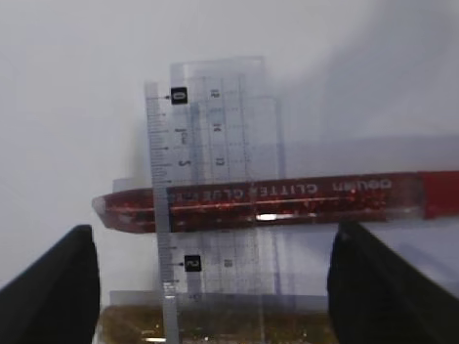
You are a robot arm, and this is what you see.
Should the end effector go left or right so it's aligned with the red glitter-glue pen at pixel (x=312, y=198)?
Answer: Right.
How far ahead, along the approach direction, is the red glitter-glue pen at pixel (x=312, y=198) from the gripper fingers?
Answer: 2.1 cm.
